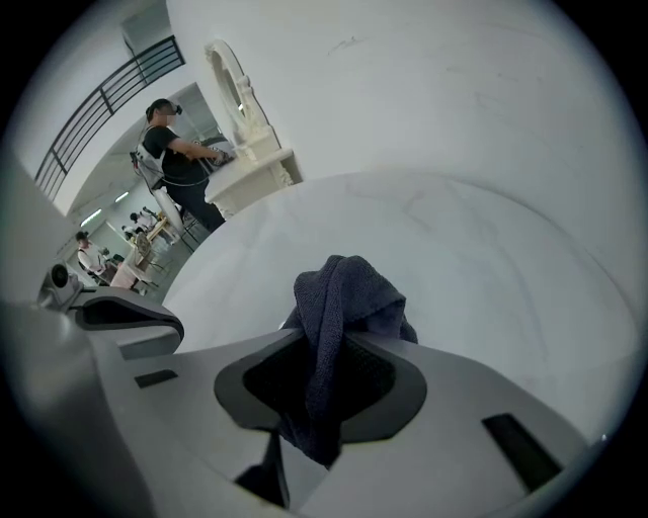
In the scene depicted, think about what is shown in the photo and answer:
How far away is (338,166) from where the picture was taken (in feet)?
1.51

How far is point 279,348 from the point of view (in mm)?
74

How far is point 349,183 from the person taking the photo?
266 millimetres

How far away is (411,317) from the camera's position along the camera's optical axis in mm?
111

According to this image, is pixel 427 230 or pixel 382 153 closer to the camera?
pixel 427 230

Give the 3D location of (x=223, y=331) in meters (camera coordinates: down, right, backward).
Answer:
(0.088, -0.118, -0.150)

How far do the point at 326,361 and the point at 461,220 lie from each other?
211 millimetres

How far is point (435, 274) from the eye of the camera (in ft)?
0.41

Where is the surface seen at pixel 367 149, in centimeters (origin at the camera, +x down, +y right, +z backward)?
(-26.5, 10.8, -32.7)

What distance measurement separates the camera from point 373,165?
34.8cm

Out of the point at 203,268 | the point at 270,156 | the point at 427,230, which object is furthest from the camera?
the point at 270,156

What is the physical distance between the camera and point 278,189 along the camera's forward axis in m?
0.74

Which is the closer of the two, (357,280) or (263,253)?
(357,280)

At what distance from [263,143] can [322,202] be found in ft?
2.25

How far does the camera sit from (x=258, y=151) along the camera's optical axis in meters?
0.65

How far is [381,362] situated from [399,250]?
11.7 centimetres

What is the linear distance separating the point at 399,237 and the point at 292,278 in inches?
5.13

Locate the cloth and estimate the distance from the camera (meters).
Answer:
(344, 293), 0.107 meters
